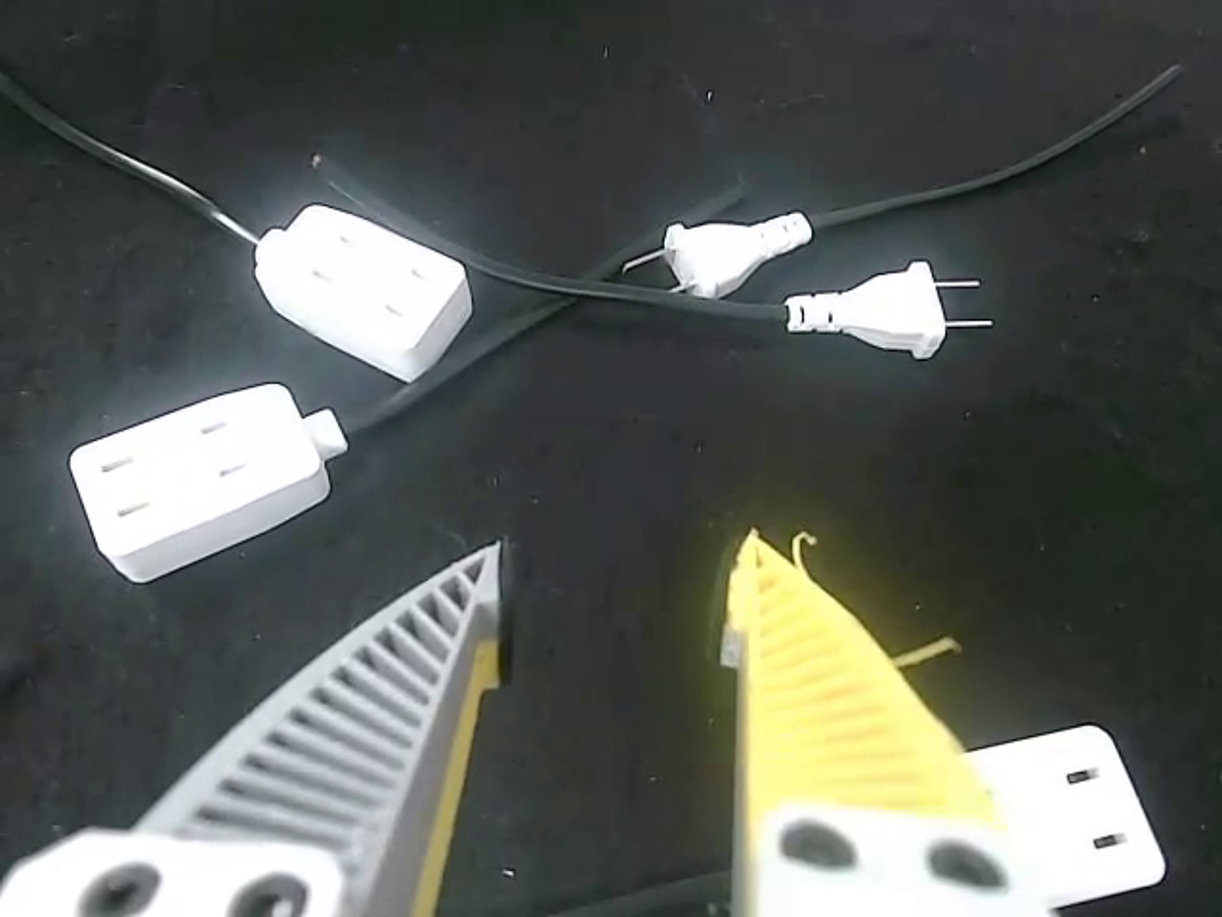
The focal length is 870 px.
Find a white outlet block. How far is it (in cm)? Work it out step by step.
Pixel: (363, 285)
Edges: (257, 239), (457, 334)
Apparent size = √((457 − 257)² + (334 − 239)²) = 221 px
True size ≈ 5.7 cm
Depth = focal length × true size / apparent size = 870 × 5.7 / 221 = 22.4 cm
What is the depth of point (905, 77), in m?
0.28
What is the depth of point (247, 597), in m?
0.20
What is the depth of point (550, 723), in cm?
18.7
